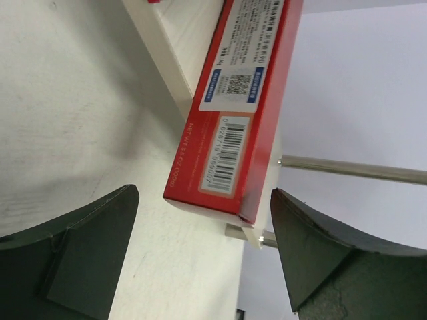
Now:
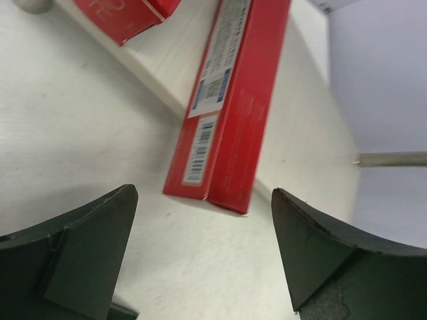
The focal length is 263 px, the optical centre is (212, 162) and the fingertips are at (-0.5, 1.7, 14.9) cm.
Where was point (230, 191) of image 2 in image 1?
[251, 203]
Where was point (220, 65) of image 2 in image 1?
[246, 59]
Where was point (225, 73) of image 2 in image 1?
[255, 70]
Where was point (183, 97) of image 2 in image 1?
[193, 83]
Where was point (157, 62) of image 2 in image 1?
[179, 33]
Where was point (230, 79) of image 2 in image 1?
[264, 81]
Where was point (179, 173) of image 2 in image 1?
[192, 175]
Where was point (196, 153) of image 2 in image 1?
[219, 156]
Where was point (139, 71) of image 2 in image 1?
[157, 39]
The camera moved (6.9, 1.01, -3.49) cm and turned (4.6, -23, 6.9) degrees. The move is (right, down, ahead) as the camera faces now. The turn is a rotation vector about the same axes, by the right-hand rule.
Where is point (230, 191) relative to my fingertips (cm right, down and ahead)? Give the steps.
Match in image 1: (251, 203)
Lens distortion: small
With the camera's turn undone = (251, 203) rotated by (-4.6, 23, -6.9) degrees = (382, 221)
Disparity in x = 382 - 230 = 152 px
Pixels from centre = 382 - 212 = 170 px
Depth = (focal length * move right - pixels from centre * move ahead) / disparity = (263 * 6.9 - 170 * (-3.49)) / 152 = (1814.7 - (-593.3)) / 152 = 2408 / 152 = 15.8 cm
Right of the camera = (x - centre x) * depth / focal length = (230 - 212) * 15.8 / 263 = 1.1 cm
Down from the camera = (y - centre y) * depth / focal length = (191 - 162) * 15.8 / 263 = 1.7 cm
Offset = (right, down, depth) - fingertips = (1.1, 1.7, 15.8) - (-0.5, 1.7, 14.9) = (1.6, 0.0, 0.9) cm
If I closed now, would that point be between the fingertips? maybe
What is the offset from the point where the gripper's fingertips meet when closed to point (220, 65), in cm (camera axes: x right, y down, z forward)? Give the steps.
Match in image 1: (246, 59)
Lens distortion: small
With the camera's turn undone = (246, 59) rotated by (-4.6, 23, -6.9) degrees = (349, 60)
Disparity in x = 349 - 220 = 129 px
Pixels from centre = 349 - 212 = 137 px
Depth = (focal length * move right - pixels from centre * move ahead) / disparity = (263 * 6.9 - 137 * (-3.49)) / 129 = (1814.7 - (-478.13)) / 129 = 2292.83 / 129 = 17.8 cm
Right of the camera = (x - centre x) * depth / focal length = (220 - 212) * 17.8 / 263 = 0.5 cm
Down from the camera = (y - centre y) * depth / focal length = (65 - 162) * 17.8 / 263 = -6.6 cm
Offset = (right, down, depth) - fingertips = (0.5, -6.6, 17.8) - (-0.5, 1.7, 14.9) = (1.0, -8.3, 2.9) cm
If I closed now, would that point be between the fingertips? no
